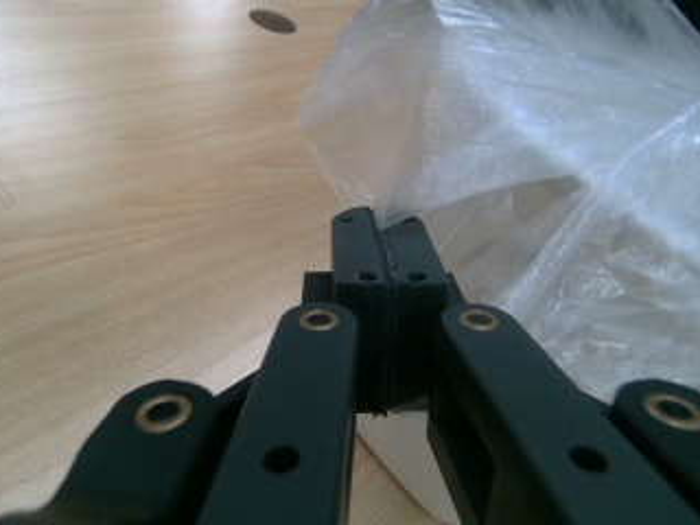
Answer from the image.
Prompt: From where this photo was taken, how far away is point column 372, row 243, in centimeters? Return JSON.
Response: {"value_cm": 10.1}

Prompt: Give the depth of point column 29, row 353 relative to the camera. I need it in centimeters. Return JSON.
Response: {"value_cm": 18.9}

Prompt: Less than 20 centimetres between the lens and point column 425, row 355? Return JSON.
Response: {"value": true}

Prompt: How far is it from point column 40, row 274 over to point column 125, row 346, in centimeters? Return JSON.
Response: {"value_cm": 5.4}

